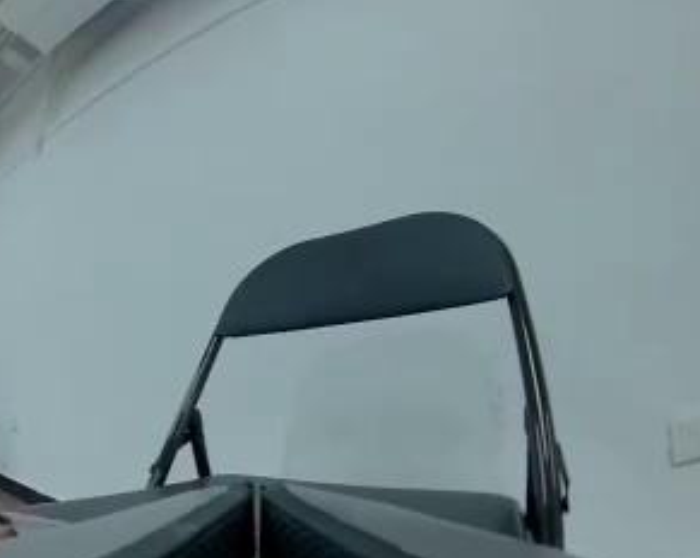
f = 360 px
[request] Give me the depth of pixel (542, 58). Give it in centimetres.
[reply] 89.5
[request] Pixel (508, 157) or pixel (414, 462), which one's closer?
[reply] pixel (414, 462)
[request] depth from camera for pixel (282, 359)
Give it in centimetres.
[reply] 84.4
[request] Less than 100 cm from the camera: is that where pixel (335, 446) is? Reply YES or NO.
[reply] YES
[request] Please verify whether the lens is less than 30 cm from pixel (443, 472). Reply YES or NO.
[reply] NO
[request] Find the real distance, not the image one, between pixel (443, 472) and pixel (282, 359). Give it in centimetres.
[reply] 43.1
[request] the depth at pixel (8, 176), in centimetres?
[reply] 177.8
